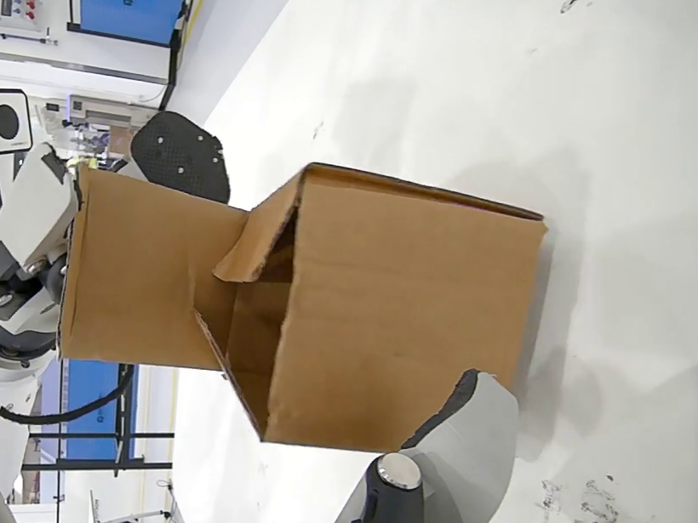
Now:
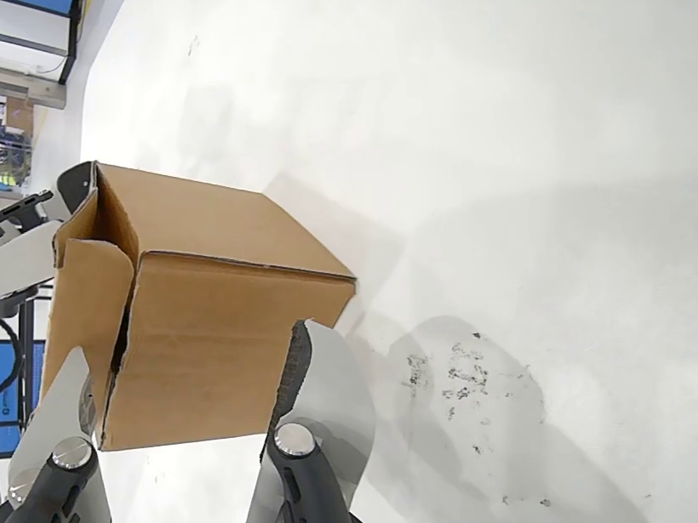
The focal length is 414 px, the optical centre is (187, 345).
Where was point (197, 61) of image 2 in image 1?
[322, 149]
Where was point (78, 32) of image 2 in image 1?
[178, 60]
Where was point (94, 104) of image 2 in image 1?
hidden
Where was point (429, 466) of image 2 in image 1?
out of view
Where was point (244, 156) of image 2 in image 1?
hidden
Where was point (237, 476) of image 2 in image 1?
out of view
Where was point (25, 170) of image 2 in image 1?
hidden
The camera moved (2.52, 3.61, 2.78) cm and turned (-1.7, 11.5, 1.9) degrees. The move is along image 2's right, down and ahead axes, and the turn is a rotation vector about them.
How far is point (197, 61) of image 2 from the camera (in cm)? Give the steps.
Match in image 1: (322, 149)
Lens distortion: too large to triangulate
Estimated depth ≈ 25.6 cm
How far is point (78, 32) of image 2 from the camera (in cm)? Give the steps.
Match in image 1: (178, 60)
Lens distortion: too large to triangulate
Estimated depth ≈ 365.5 cm
